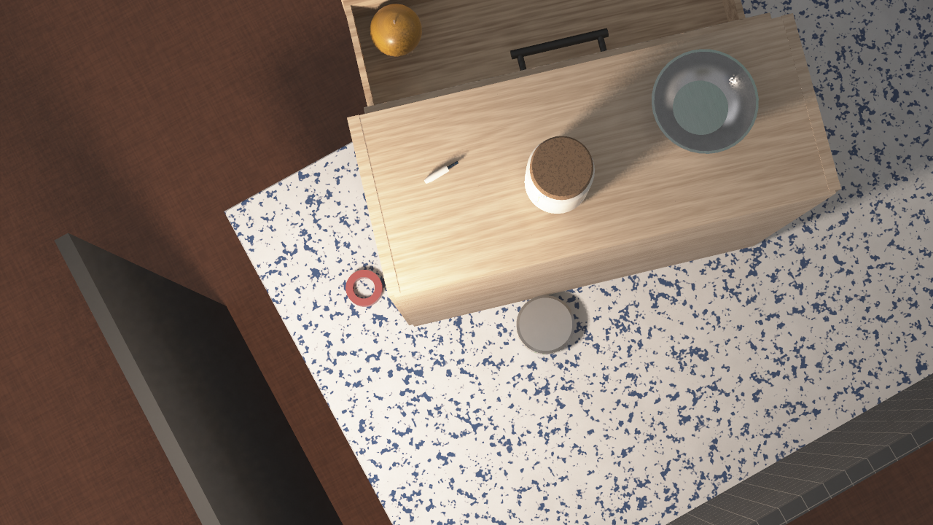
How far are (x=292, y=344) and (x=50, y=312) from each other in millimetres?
513

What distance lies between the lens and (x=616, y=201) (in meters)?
1.539

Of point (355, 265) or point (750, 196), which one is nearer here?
point (750, 196)

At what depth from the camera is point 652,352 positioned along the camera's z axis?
6.498 ft

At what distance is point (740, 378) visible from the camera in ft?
6.480

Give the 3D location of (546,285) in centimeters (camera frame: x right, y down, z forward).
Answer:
(10.8, 3.1, 182.9)

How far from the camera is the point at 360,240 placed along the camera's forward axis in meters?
2.004

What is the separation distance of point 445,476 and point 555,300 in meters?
0.302

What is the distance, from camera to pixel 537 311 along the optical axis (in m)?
1.954

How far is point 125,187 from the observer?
285.5 centimetres

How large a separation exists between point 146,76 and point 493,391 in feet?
4.264

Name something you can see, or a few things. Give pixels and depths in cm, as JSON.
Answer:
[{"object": "can", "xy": [545, 324], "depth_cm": 195.2}, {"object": "bowl", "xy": [705, 101], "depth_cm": 154.7}]

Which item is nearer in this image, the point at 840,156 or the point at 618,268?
the point at 618,268

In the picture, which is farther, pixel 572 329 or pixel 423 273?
pixel 572 329

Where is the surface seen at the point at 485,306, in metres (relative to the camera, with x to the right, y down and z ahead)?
(0.028, 0.063, 1.936)

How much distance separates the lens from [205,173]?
2857 millimetres

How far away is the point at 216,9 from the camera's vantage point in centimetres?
289.8

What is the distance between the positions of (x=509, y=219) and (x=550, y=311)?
0.440m
